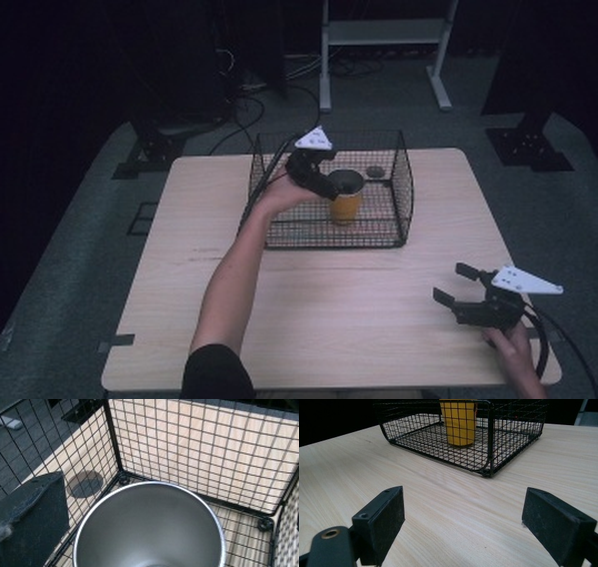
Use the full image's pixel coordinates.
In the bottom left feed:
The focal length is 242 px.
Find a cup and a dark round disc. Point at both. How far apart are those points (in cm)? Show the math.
Cup: pixel (148, 542), depth ≈ 20.8 cm
Dark round disc: pixel (86, 483), depth ≈ 33.0 cm
Difference across the image ≈ 10.1 cm
Depth difference = 33.0 - 20.8 = 12.2 cm
Distance = sqrt(difference across the image^2 + depth difference^2) = sqrt(10.1^2 + 12.2^2) = 15.8 cm
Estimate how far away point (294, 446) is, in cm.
37.0
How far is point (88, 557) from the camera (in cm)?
15.2
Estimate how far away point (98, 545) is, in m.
0.166
